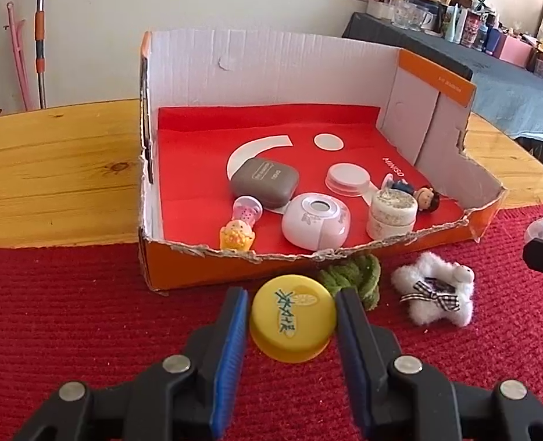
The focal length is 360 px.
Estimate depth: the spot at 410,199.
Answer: ~9.9 inches
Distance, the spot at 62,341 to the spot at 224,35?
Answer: ~11.6 inches
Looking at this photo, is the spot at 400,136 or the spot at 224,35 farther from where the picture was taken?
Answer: The spot at 400,136
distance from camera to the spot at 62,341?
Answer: ~6.8 inches
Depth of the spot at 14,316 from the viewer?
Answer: ~6.9 inches
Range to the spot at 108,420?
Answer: ~2.5 inches
